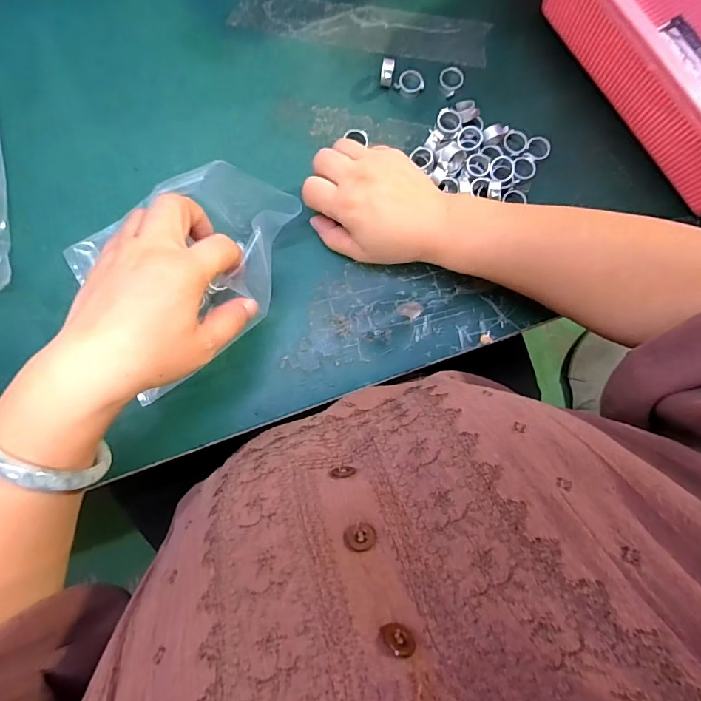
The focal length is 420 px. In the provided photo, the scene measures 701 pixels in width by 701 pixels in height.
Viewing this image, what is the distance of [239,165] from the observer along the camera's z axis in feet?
1.209

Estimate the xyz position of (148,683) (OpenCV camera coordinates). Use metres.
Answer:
(-0.079, 0.131, 0.167)

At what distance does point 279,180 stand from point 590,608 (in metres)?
0.354

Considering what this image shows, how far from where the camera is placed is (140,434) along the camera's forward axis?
0.338 m

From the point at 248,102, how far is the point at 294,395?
262 millimetres

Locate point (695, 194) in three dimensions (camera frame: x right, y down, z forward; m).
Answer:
(0.285, -0.129, 0.350)

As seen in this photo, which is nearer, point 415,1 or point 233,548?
point 233,548

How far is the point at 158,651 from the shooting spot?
175 mm

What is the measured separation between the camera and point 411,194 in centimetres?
31.2

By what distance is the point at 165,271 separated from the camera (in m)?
0.235

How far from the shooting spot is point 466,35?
383mm

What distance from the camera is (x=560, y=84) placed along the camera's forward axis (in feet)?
1.229

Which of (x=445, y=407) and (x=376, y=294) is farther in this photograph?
(x=376, y=294)

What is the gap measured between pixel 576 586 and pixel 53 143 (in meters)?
0.477

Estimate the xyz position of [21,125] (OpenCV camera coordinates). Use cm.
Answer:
(-28.2, -19.3, 36.3)

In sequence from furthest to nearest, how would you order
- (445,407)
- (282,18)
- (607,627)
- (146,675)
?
(282,18) > (445,407) > (146,675) > (607,627)

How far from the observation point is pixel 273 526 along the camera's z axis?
7.70 inches

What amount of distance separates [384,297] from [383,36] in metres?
0.239

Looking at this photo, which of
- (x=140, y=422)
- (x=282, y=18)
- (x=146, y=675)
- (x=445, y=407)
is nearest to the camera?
(x=146, y=675)

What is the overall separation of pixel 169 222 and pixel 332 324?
0.489 feet

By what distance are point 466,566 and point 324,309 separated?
0.758ft

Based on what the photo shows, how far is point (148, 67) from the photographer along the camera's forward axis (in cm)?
36.9
